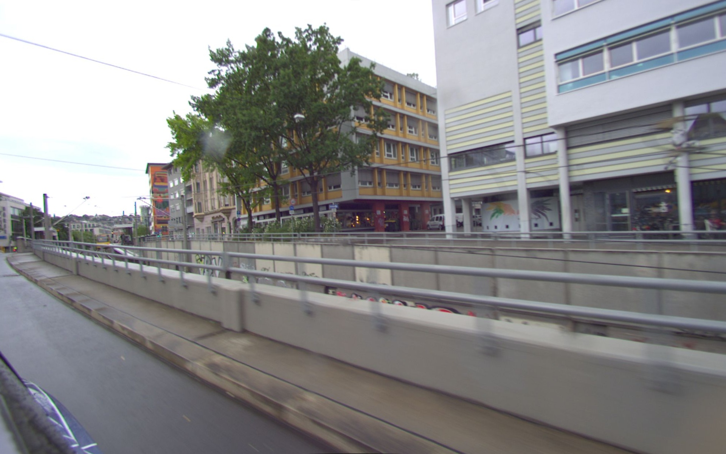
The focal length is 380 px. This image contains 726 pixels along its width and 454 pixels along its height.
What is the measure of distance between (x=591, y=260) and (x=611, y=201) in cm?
1251

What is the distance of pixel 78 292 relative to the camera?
854 cm

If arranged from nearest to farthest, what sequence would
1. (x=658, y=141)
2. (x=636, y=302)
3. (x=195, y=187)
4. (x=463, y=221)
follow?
(x=636, y=302), (x=658, y=141), (x=463, y=221), (x=195, y=187)

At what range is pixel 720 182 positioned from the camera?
54.8 feet

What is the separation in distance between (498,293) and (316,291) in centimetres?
831

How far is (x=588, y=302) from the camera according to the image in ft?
31.3

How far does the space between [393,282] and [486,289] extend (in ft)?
11.7

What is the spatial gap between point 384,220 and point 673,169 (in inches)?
1051

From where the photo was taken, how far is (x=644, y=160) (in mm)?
17717

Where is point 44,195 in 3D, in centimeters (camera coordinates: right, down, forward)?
(-1862, -177, 2242)

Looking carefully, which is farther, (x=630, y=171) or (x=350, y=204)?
(x=350, y=204)

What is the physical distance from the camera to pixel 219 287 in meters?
24.0

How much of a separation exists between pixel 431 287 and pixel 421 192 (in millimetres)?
35461

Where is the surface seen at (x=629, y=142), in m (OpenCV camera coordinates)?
(13.07, -3.89, 18.09)

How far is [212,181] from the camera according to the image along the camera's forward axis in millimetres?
67057

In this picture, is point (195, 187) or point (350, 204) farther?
point (195, 187)

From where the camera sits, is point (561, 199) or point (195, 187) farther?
point (195, 187)

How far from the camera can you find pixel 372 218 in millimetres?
46838

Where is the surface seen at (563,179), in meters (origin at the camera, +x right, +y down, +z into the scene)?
(10.74, -2.36, 19.61)

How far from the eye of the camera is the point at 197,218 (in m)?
70.4

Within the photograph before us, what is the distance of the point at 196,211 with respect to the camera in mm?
70494

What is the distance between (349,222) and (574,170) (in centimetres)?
2804

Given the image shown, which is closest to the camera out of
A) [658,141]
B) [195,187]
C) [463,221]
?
[658,141]
